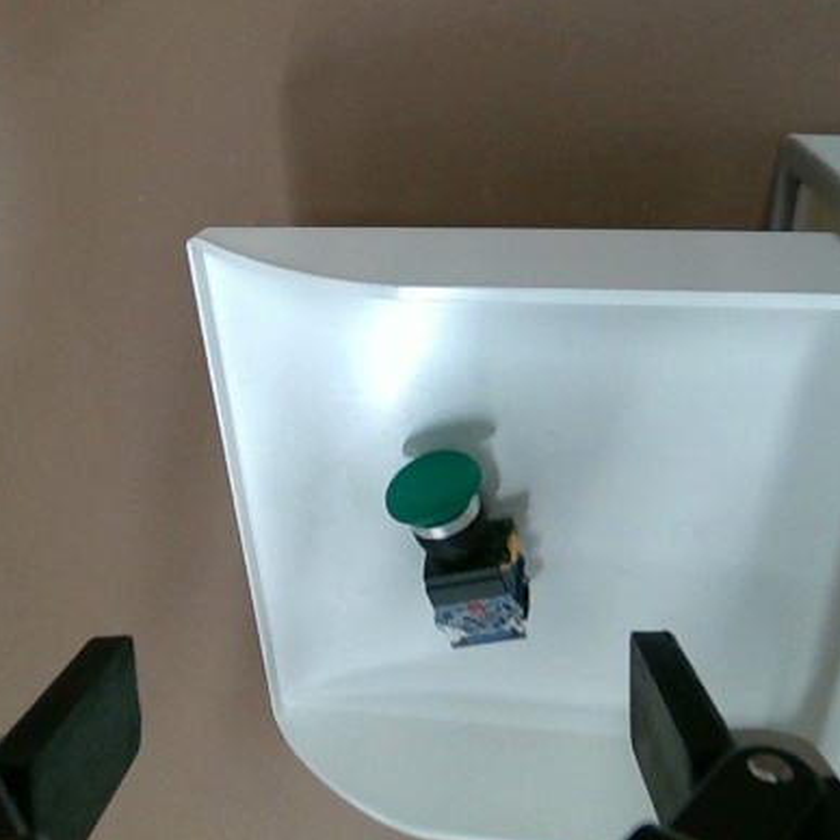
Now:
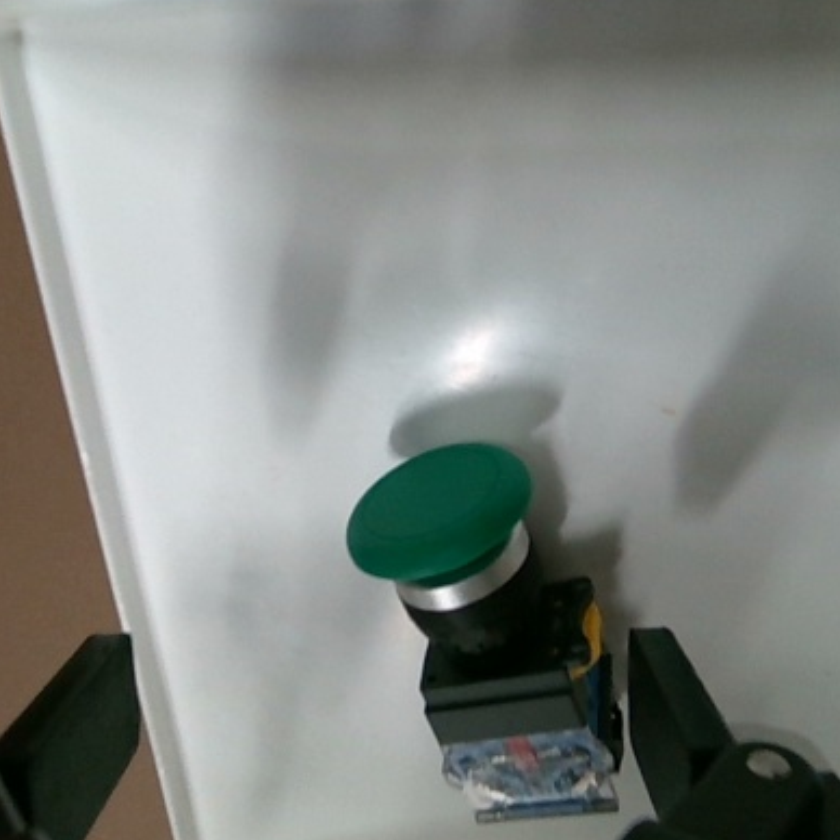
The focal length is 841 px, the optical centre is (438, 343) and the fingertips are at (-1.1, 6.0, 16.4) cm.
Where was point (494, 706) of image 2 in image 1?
[461, 586]
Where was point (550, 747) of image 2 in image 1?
[491, 605]
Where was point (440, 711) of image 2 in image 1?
[433, 589]
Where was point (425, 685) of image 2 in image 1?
[425, 576]
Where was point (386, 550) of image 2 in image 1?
[406, 510]
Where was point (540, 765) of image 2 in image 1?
[485, 615]
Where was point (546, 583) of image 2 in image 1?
[489, 521]
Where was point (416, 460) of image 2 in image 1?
[420, 460]
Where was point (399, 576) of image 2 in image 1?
[413, 523]
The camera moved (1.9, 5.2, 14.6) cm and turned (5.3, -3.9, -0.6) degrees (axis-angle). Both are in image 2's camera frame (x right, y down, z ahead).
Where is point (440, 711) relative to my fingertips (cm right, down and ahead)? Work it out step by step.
In image 1: (433, 589)
Lens distortion: small
With the camera's turn undone = (433, 589) rotated by (-5.3, 3.9, 0.6) degrees = (488, 677)
Parallax in x = 488 - 440 = 48 px
Pixels from centre = 488 - 438 = 50 px
Depth = (focal length * move right - pixels from centre * move ahead) / parallax = (841 * 1.9 - 50 * 14.6) / 48 = (1597.9 - 730) / 48 = 867.9 / 48 = 18.1 cm
Right of the camera = (x - centre x) * depth / focal length = (440 - 438) * 18.1 / 841 = 0.0 cm
Down from the camera = (y - centre y) * depth / focal length = (711 - 343) * 18.1 / 841 = 7.9 cm
From the fingertips = (right, down, depth) - fingertips = (0.0, 7.9, 18.1) - (-1.1, 6.0, 16.4) = (1.1, 1.9, 1.7) cm
Is that point where the fingertips would close? no
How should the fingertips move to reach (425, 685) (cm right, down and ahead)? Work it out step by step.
In image 1: (425, 576)
Lens distortion: small
With the camera's turn undone = (425, 576) rotated by (-5.3, 3.9, 0.6) degrees = (480, 663)
Parallax in x = 480 - 425 = 55 px
Pixels from centre = 480 - 438 = 42 px
Depth = (focal length * move right - pixels from centre * move ahead) / parallax = (841 * 1.9 - 42 * 14.6) / 55 = (1597.9 - 613.2) / 55 = 984.7 / 55 = 17.9 cm
Right of the camera = (x - centre x) * depth / focal length = (425 - 438) * 17.9 / 841 = -0.3 cm
Down from the camera = (y - centre y) * depth / focal length = (685 - 343) * 17.9 / 841 = 7.3 cm
From the fingertips = (right, down, depth) - fingertips = (-0.3, 7.3, 17.9) - (-1.1, 6.0, 16.4) = (0.8, 1.3, 1.5) cm
Is that point where the fingertips would close? maybe
